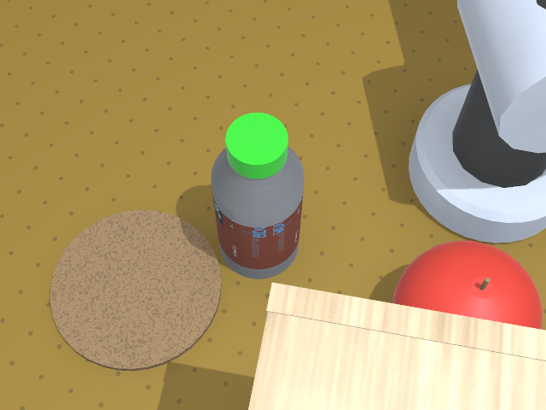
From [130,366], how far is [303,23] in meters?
0.275

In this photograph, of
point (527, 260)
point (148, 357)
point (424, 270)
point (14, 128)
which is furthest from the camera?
point (14, 128)

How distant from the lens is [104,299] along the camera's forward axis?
440mm

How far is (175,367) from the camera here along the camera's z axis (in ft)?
1.393

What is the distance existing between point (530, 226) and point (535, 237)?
0.025m

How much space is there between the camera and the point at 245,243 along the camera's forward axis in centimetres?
40.9

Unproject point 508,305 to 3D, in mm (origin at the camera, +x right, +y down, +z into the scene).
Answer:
(116, 49, 369)

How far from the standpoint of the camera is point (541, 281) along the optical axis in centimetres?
45.1

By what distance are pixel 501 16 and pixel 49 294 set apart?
29.3 cm

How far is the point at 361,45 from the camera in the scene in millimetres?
536

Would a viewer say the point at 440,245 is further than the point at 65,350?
No

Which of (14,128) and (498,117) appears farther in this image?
(14,128)

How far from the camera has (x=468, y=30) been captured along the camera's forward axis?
38.3 cm

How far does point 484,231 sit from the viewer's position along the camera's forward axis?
44.8 cm

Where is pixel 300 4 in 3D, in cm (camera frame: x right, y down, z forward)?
(2.0, -14.8, 55.4)

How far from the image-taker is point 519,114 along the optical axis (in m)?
0.349

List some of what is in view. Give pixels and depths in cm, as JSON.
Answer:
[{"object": "coaster", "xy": [136, 289], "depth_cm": 44.2}]

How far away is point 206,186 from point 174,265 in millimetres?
59
